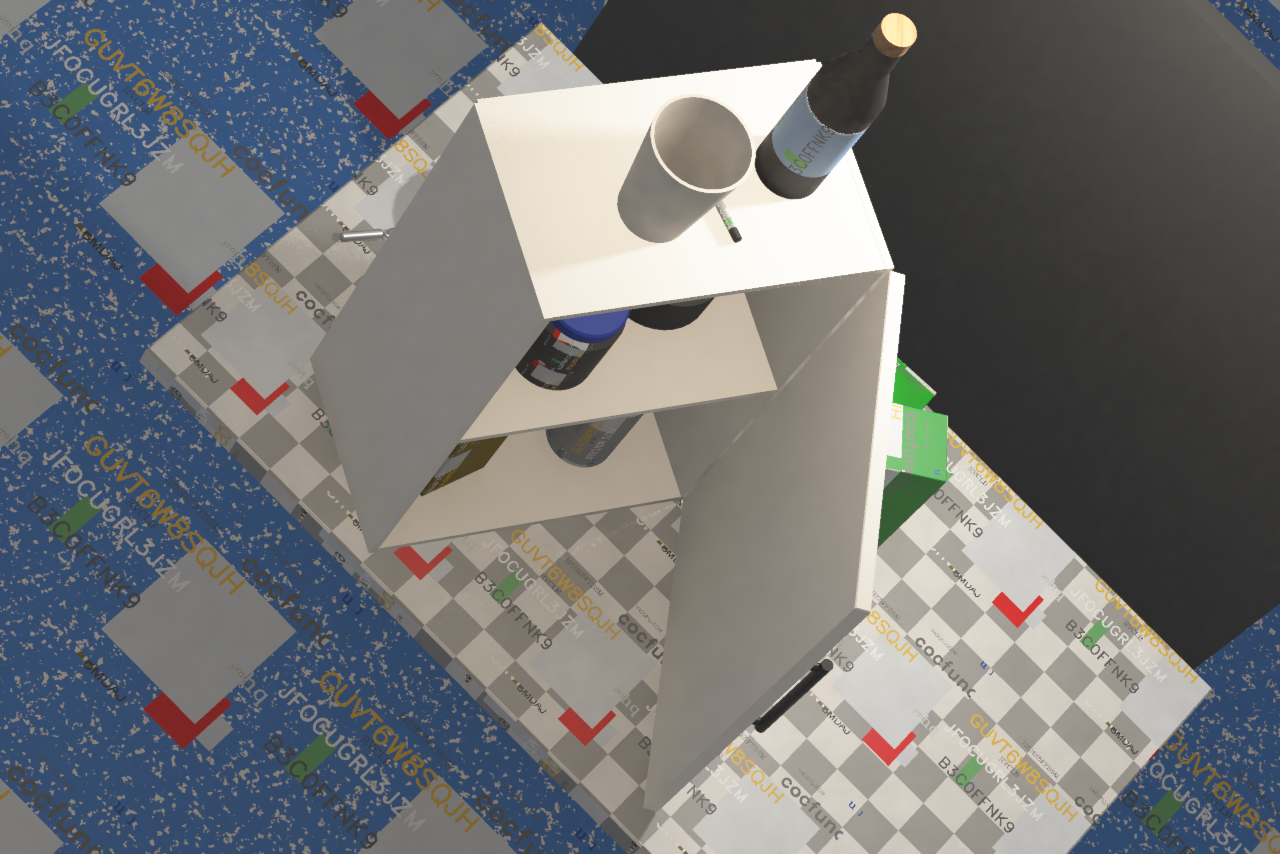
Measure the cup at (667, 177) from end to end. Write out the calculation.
Actual span ≈ 13.0 cm
Endpoints: (623, 222), (734, 111)
Apparent span = √((734 - 623)² + (222 - 111)²) = 157 px
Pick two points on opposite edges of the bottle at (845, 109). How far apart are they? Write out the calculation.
Actual span ≈ 5.9 cm
Endpoints: (810, 80), (867, 127)
Apparent span = √((867 - 810)² + (127 - 80)²) = 74 px
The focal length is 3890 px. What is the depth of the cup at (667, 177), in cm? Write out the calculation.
Distance = focal length · actual span / apparent span = 3890 · 13.0 / 157 = 322.1 cm
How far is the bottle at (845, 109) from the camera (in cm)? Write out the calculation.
Distance = focal length · actual span / apparent span = 3890 · 5.9 / 74 = 310.1 cm
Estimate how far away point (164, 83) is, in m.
4.652
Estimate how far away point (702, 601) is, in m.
3.487
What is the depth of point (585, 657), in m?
3.535
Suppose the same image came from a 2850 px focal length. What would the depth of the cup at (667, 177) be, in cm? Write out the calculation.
Distance = focal length · actual span / apparent span = 2850 · 13.0 / 157 = 236.0 cm
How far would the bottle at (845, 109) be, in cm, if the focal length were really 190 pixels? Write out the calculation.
Distance = focal length · actual span / apparent span = 190 · 5.9 / 74 = 15.1 cm
